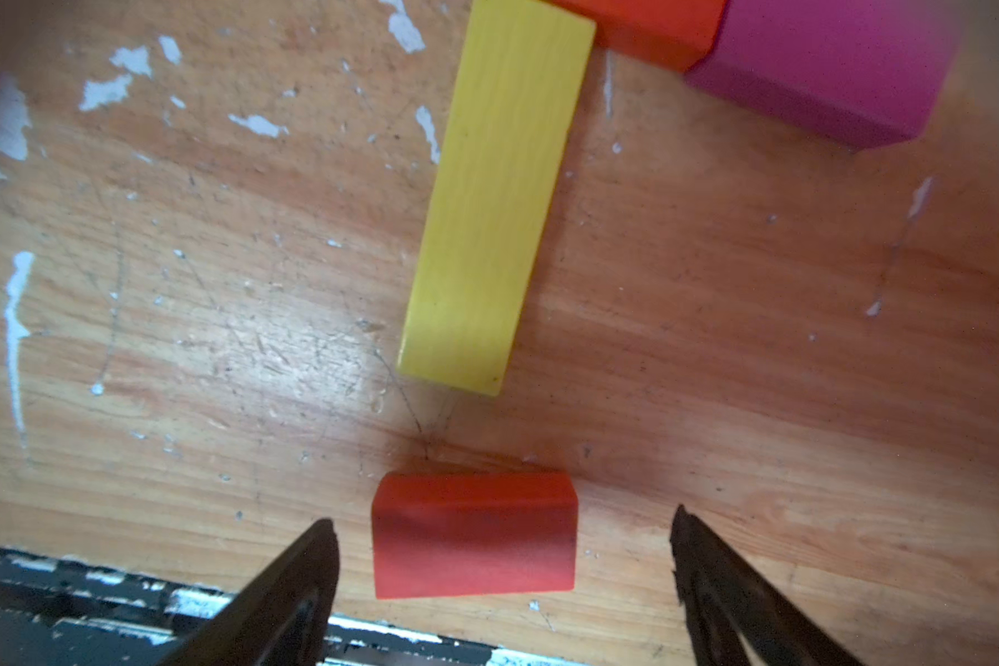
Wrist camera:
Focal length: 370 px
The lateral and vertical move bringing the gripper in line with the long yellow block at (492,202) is 0.00 m left and 0.07 m up.
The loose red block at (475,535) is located 0.02 m from the end effector's fingertips.
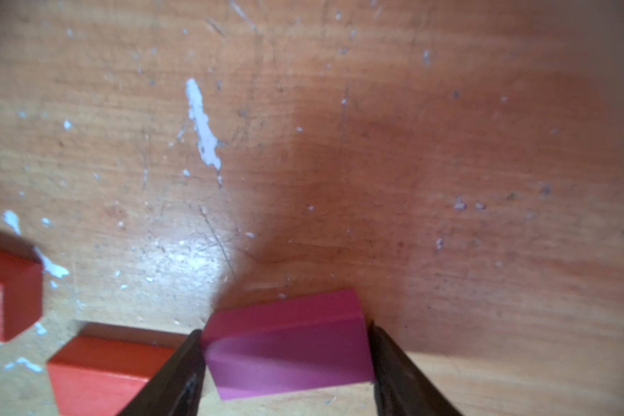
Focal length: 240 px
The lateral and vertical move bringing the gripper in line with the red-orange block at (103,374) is 0.07 m left and 0.01 m down.
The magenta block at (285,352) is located 0.01 m from the end effector's fingertips.
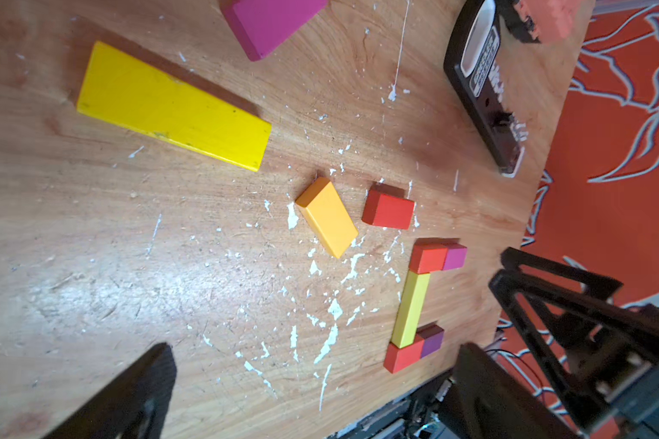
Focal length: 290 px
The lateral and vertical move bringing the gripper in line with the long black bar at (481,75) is 0.19 m right and 0.05 m up.
